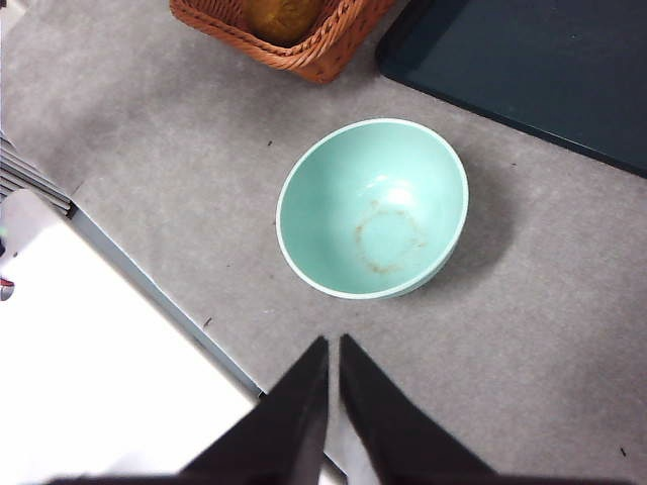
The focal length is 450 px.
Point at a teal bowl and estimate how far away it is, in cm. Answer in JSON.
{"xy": [371, 211], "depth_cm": 33.2}
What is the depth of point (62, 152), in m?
0.487
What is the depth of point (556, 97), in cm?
31.5
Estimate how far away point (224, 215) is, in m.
0.381
